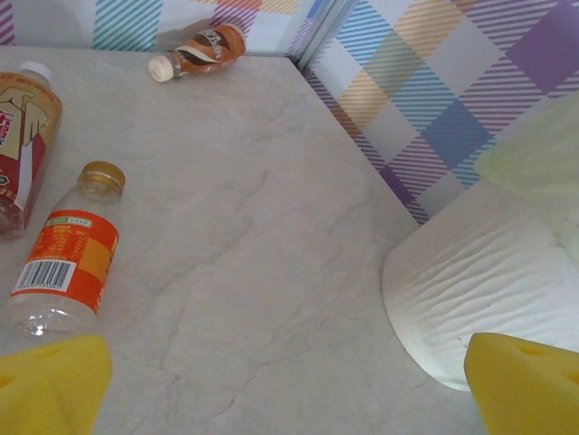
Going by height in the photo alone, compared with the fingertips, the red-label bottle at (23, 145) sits higher.
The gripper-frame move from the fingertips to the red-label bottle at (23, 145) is 212 millimeters to the left, 1 millimeter up and 215 millimeters forward.
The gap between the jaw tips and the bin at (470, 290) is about 339 millimeters.
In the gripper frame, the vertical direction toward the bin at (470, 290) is down.
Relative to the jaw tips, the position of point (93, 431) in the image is lower.
